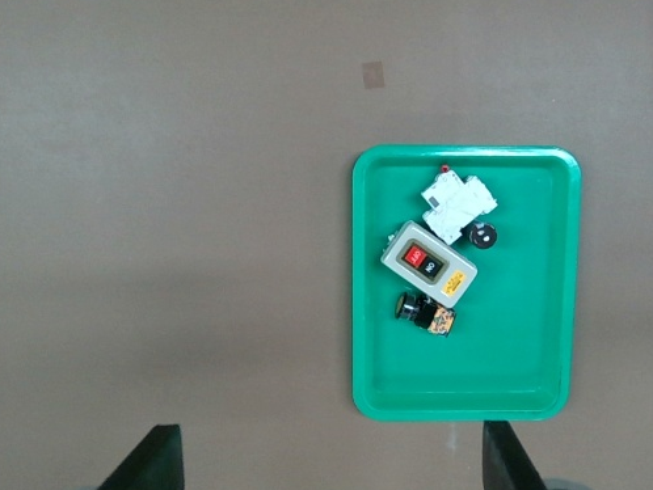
depth reading for pixel <599, 443>: 0.623 meters
pixel <7, 208> depth value: 0.637 meters
measured distance pixel <231, 79> to pixel <7, 208>: 0.313 meters
